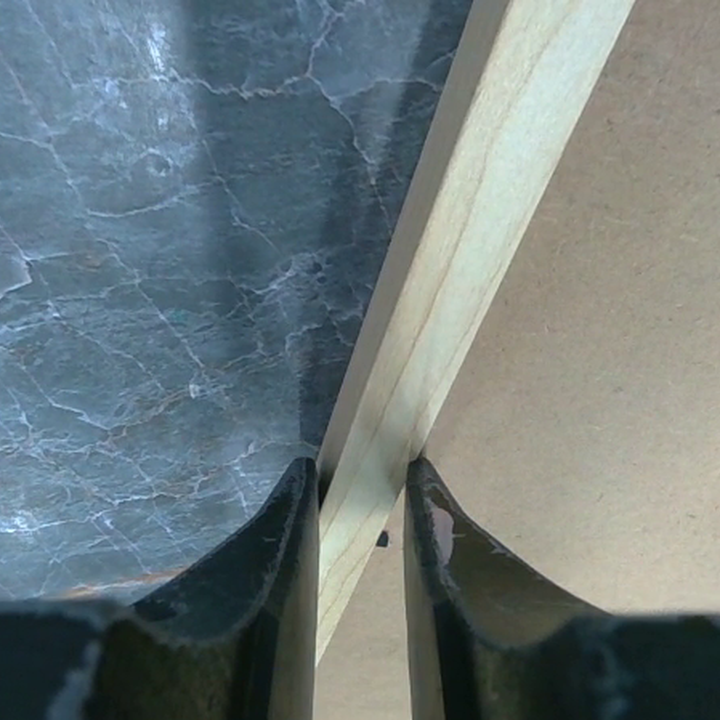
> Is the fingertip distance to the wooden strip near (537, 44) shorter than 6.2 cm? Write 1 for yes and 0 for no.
0
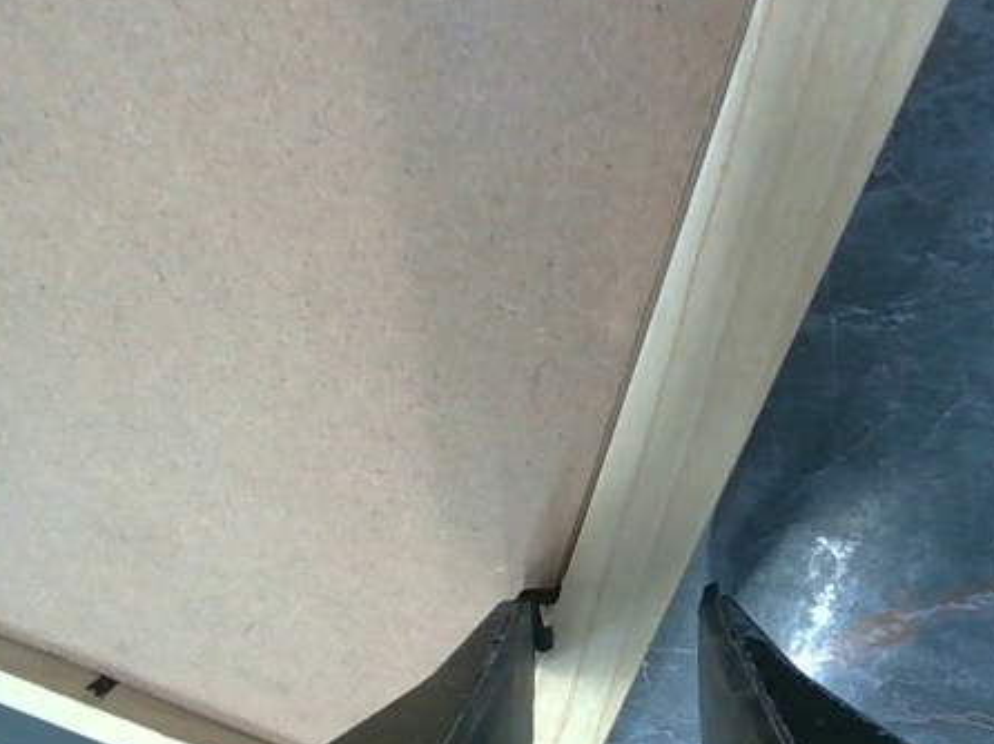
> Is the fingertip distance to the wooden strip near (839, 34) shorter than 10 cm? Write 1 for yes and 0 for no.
1
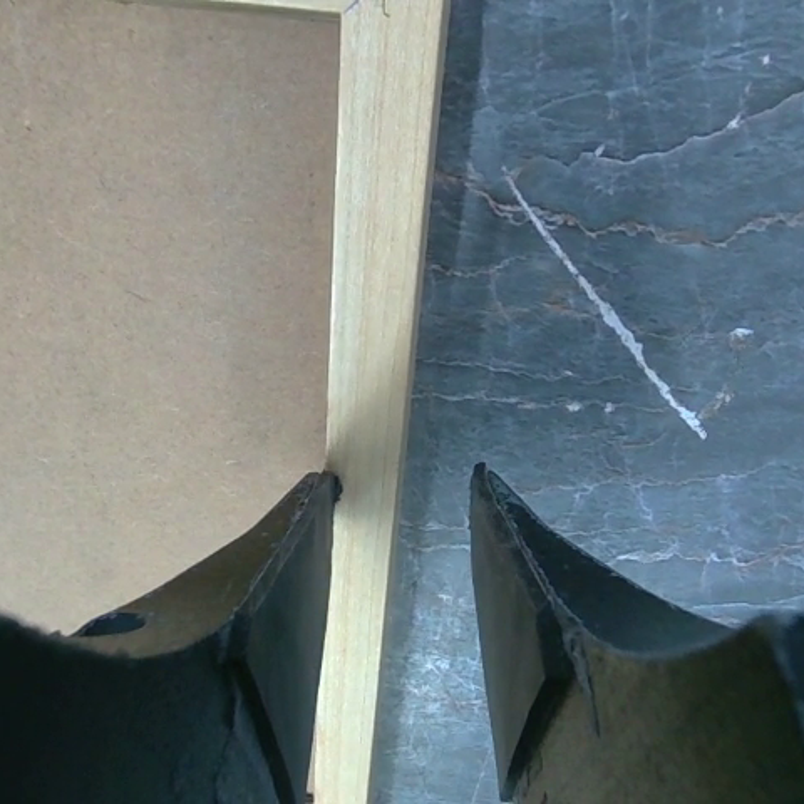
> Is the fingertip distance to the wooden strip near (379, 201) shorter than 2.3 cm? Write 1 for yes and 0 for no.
0
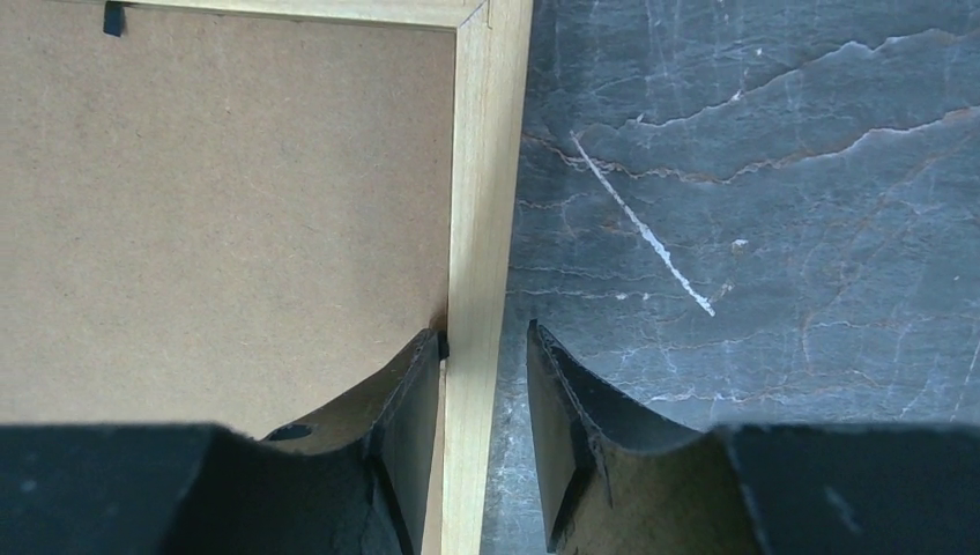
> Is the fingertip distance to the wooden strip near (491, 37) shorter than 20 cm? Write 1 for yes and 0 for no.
1
